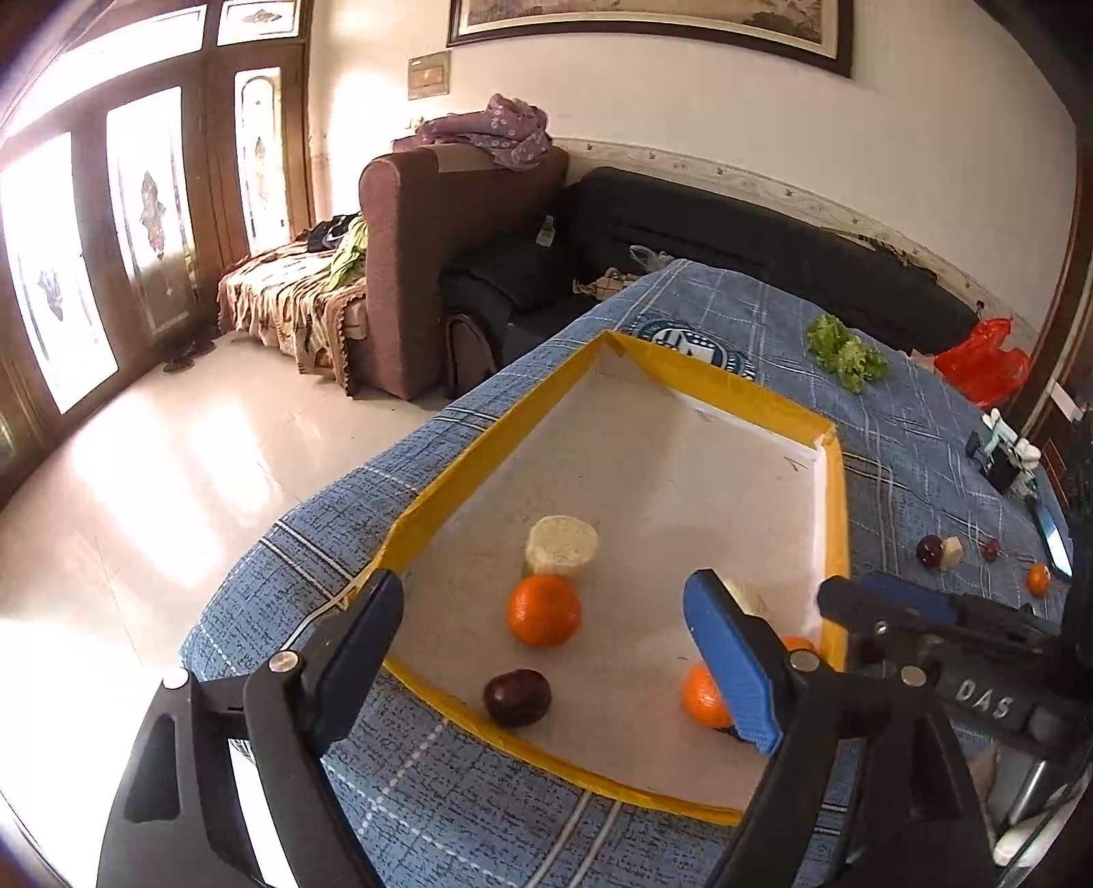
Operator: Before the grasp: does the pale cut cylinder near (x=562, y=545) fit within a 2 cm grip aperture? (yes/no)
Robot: no
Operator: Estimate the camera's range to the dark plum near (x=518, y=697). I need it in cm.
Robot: around 15.6 cm
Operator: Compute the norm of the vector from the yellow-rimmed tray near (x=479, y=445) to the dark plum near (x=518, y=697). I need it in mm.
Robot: around 140 mm
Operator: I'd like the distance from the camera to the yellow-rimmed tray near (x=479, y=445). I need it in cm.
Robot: around 24.0 cm
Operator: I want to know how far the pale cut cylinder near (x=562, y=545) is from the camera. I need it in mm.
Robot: around 206 mm
